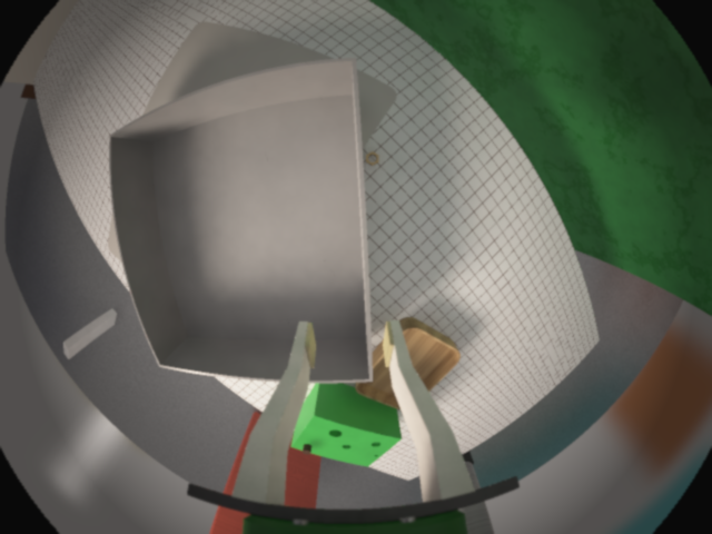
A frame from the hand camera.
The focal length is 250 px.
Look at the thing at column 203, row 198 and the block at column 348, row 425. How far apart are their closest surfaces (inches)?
2 in.

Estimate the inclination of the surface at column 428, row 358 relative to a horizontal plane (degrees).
0 degrees.

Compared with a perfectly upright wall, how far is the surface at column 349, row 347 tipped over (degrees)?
0 degrees.

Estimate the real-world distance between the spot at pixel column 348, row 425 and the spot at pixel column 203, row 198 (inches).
13 in.

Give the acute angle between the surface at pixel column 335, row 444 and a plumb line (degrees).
90 degrees.

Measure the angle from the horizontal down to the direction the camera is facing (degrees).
73 degrees.

